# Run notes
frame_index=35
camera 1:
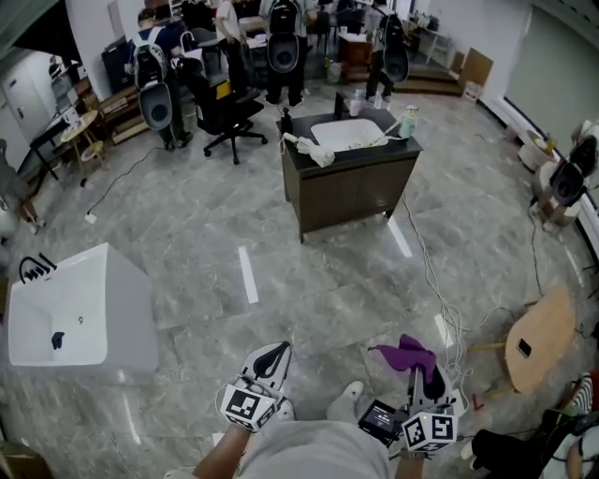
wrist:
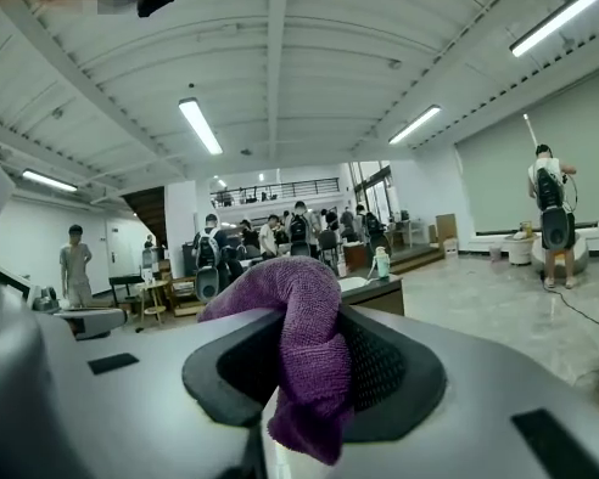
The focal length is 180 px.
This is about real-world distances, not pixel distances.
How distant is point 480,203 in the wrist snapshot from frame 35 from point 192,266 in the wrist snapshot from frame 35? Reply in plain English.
That's roughly 6.20 meters.

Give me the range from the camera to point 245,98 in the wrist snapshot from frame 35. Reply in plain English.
1.77 meters.

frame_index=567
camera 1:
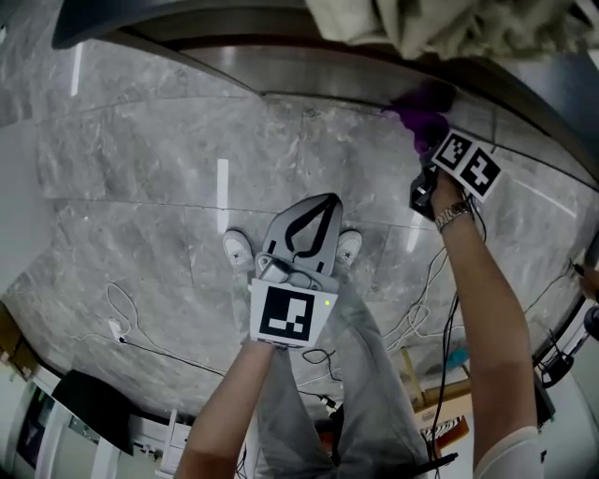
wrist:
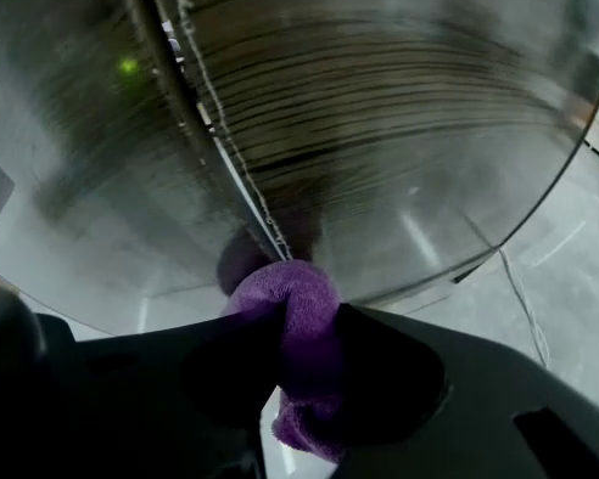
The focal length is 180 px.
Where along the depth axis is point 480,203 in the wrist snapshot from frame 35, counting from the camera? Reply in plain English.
The camera is 2.78 meters from point 480,203 in the wrist snapshot from frame 35.

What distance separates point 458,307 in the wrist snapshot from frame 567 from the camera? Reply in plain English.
I'd estimate 0.43 meters.

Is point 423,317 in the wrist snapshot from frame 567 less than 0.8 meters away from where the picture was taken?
yes

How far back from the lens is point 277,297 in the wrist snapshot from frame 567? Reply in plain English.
Roughly 0.11 meters from the viewpoint.

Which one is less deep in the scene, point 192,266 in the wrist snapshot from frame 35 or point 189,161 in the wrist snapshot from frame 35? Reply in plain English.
Point 189,161 in the wrist snapshot from frame 35 is in front.

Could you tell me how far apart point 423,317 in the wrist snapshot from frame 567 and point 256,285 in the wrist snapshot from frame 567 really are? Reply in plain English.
Roughly 0.53 meters in a straight line.

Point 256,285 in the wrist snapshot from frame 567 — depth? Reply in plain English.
Depth: 0.11 meters.

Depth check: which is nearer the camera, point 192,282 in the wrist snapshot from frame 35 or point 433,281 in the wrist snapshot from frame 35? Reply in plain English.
I'd say point 433,281 in the wrist snapshot from frame 35.

